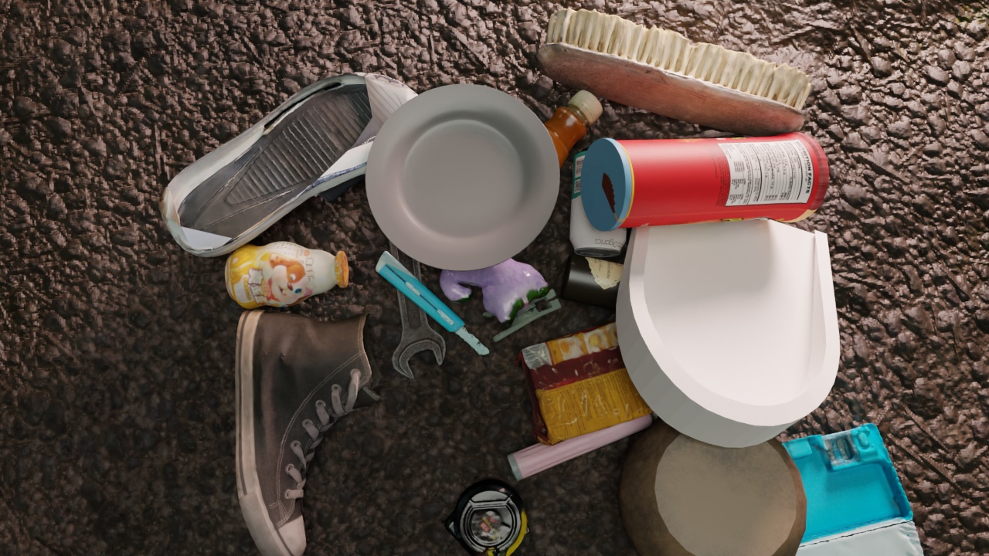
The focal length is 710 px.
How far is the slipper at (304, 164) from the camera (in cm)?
68.5
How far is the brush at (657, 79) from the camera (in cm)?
69.7
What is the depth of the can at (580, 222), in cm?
69.4
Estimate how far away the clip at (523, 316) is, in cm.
69.6
